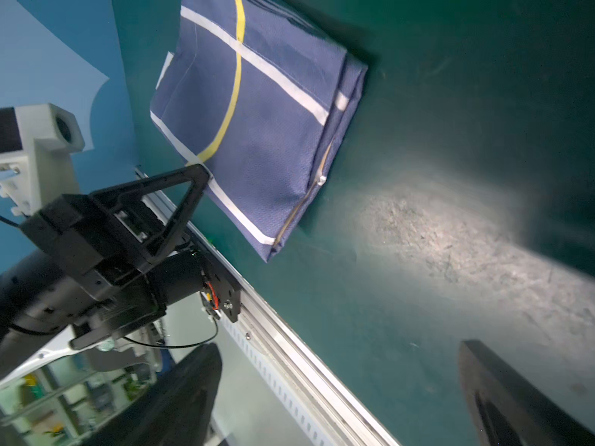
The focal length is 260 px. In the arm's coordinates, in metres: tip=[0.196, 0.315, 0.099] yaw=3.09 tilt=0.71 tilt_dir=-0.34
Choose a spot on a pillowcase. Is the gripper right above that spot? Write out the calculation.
Pillowcase: at (261, 118)
Spot straight below the gripper: (424, 274)
Error right in the image ≈ -0.131 m
Error up in the image ≈ 0.091 m
Image right, in the arm's axes = (cos(yaw), sin(yaw)) = (cos(3.09), sin(3.09)) = (-0.999, 0.052)
Image up, in the arm's axes = (-sin(yaw), cos(yaw)) = (-0.052, -0.999)
Move = error right × image right + error up × image up = -0.131 × (-0.999, 0.052) + 0.091 × (-0.052, -0.999) = (0.126, -0.098) m
Target = tip + move = (0.196, 0.315) + (0.126, -0.098) = (0.322, 0.217) m
Length of the move = √(0.126² + (-0.098)²) = 0.160 m
Lined up (within 0.02 m)? 0.160 ≥ 0.02, so no
